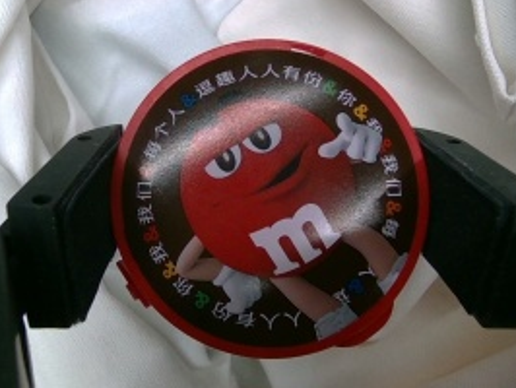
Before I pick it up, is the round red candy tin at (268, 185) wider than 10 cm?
no
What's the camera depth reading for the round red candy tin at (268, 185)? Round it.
8 cm
